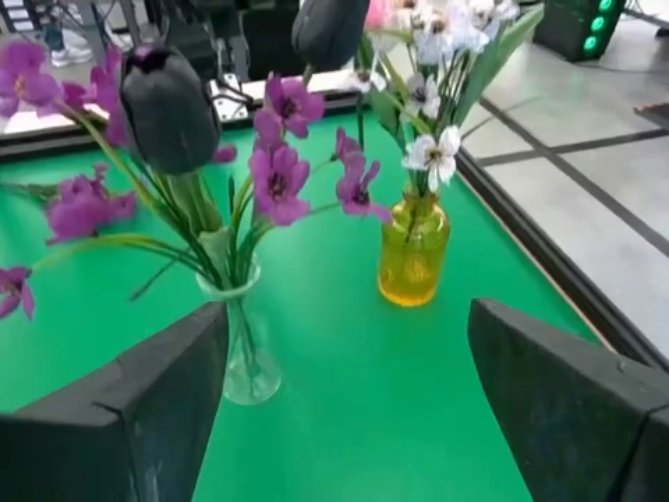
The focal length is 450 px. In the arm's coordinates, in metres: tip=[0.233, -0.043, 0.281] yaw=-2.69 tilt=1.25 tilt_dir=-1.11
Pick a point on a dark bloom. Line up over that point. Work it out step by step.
Dark bloom: pixel (172, 126)
Going straight down, the gripper lands: below the picture
Error right in the picture ≈ -0.052 m
Error up in the picture ≈ 0.071 m
Picture right, in the arm's axes = (cos(yaw), sin(yaw)) = (cos(-2.69), sin(-2.69)) = (-0.900, -0.436)
Picture up, in the arm's axes = (-sin(yaw), cos(yaw)) = (0.436, -0.900)
Move = error right × picture right + error up × picture up = -0.052 × (-0.900, -0.436) + 0.071 × (0.436, -0.900) = (0.078, -0.041) m
Target = tip + move = (0.233, -0.043) + (0.078, -0.041) = (0.311, -0.084) m
Distance to move = √(0.078² + (-0.041)²) = 0.088 m
Lined up before moving (within 0.02 m)? 0.088 ≥ 0.02, so no
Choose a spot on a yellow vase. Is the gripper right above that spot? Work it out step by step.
Yellow vase: pixel (417, 232)
Going straight down, the gripper lands: below the picture
Error right in the picture ≈ 0.094 m
Error up in the picture ≈ 0.265 m
Picture right, in the arm's axes = (cos(yaw), sin(yaw)) = (cos(-2.69), sin(-2.69)) = (-0.900, -0.436)
Picture up, in the arm's axes = (-sin(yaw), cos(yaw)) = (0.436, -0.900)
Move = error right × picture right + error up × picture up = 0.094 × (-0.900, -0.436) + 0.265 × (0.436, -0.900) = (0.031, -0.279) m
Target = tip + move = (0.233, -0.043) + (0.031, -0.279) = (0.264, -0.322) m
Distance to move = √(0.031² + (-0.279)²) = 0.281 m
Lined up (within 0.02 m)? 0.281 ≥ 0.02, so no
